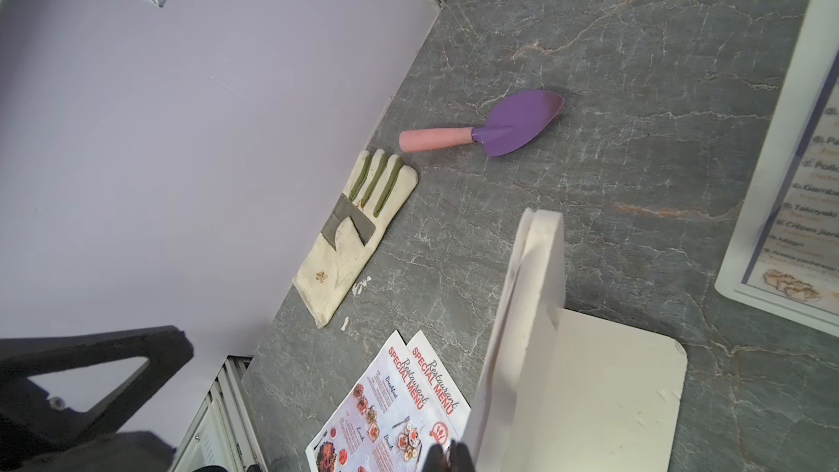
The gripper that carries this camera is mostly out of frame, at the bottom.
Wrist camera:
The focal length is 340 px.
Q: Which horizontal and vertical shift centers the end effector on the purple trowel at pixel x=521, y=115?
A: 0.082 m to the right and 0.062 m up.
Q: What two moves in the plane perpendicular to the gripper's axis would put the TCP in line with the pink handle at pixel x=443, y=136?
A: 0.005 m to the left and 0.037 m up.
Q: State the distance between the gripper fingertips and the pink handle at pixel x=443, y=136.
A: 0.393 m.
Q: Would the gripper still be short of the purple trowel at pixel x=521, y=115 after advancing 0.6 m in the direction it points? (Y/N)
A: N.
